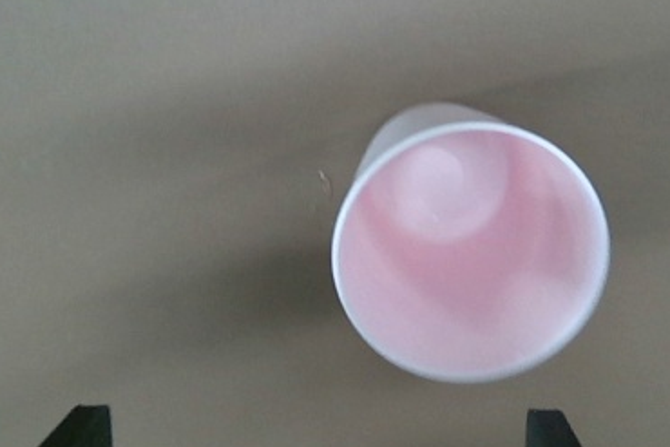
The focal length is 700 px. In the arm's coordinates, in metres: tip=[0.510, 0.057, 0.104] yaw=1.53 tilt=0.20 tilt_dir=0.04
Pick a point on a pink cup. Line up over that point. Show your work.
Pink cup: pixel (471, 241)
Going straight down, the gripper lands at: (333, 236)
Gap right in the image ≈ 0.052 m
Gap up in the image ≈ 0.000 m
Image right, in the arm's axes = (cos(yaw), sin(yaw)) = (cos(1.53), sin(1.53)) = (0.041, 0.999)
Image up, in the arm's axes = (-sin(yaw), cos(yaw)) = (-0.999, 0.041)
Move = gap right · image right + gap up · image up = 0.052 · (0.041, 0.999) + 0.000 · (-0.999, 0.041) = (0.002, 0.052) m
Target = tip + move = (0.510, 0.057) + (0.002, 0.052) = (0.512, 0.109) m
Length of the move = √(0.002² + 0.052²) = 0.052 m
Lined up before moving (within 0.02 m)? 0.052 ≥ 0.02, so no
